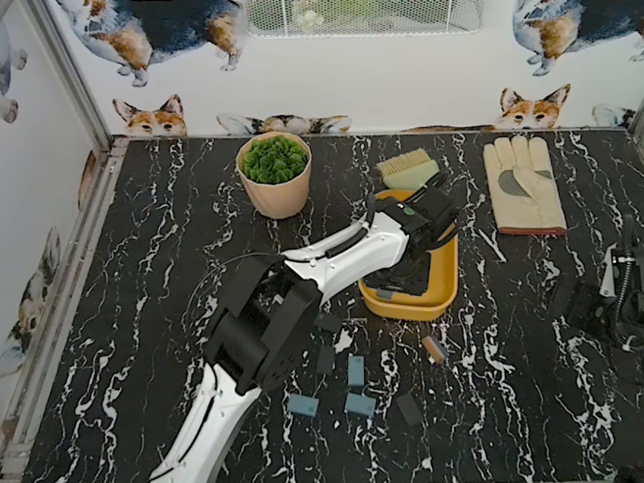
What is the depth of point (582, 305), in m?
0.783
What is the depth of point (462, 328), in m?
0.950
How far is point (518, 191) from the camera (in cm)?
113.5
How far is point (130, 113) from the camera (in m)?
1.221
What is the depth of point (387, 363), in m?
0.914
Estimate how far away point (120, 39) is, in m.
1.079
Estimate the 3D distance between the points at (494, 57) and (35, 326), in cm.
99.9
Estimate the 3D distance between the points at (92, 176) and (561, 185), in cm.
99.6
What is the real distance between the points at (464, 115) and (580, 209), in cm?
31.7
